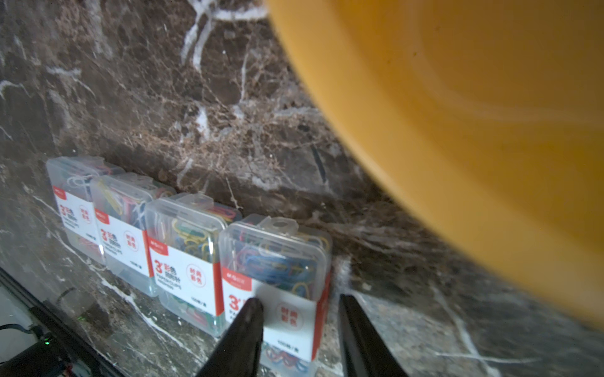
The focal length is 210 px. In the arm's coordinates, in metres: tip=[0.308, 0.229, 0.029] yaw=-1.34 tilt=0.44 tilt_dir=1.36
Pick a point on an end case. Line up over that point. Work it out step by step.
End case: at (278, 270)
Spot straight below the gripper: (302, 307)
Gap right in the image ≈ -0.010 m
Gap up in the image ≈ 0.017 m
Image right, in the arm's axes = (cos(yaw), sin(yaw)) = (cos(-1.34), sin(-1.34)) = (0.229, -0.973)
Image up, in the arm's axes = (-sin(yaw), cos(yaw)) = (0.973, 0.229)
Move = gap right * image right + gap up * image up = -0.010 * (0.229, -0.973) + 0.017 * (0.973, 0.229) = (0.014, 0.014) m
New position = tip + move = (0.308, 0.229) + (0.014, 0.014) = (0.322, 0.243) m
Length of the move = sqrt(0.014^2 + 0.014^2) = 0.01980 m
Lined up already (within 0.02 m)? 0.01980 < 0.02, so yes
